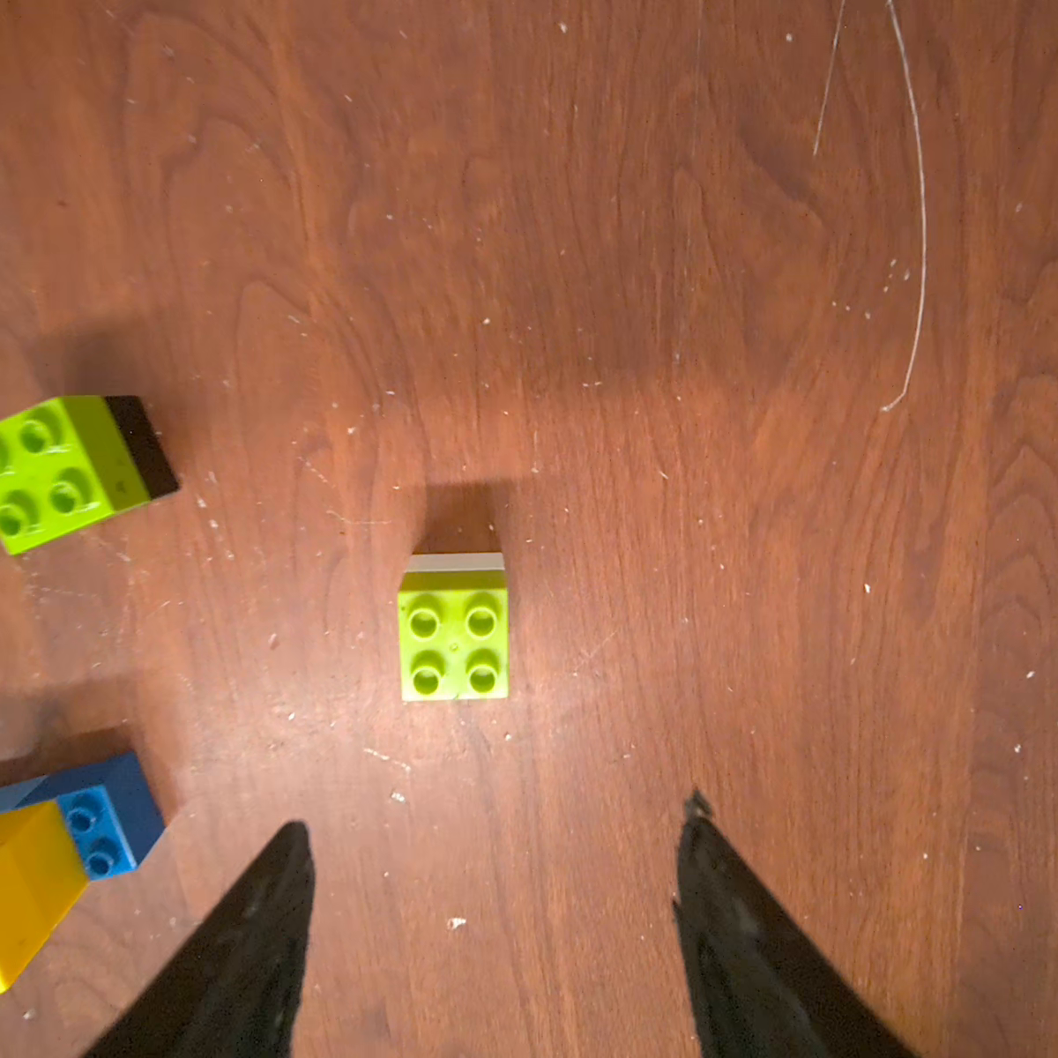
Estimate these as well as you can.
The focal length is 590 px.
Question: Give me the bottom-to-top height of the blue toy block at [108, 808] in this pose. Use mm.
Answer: about 25 mm

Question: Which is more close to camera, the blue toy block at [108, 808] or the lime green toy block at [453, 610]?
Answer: the lime green toy block

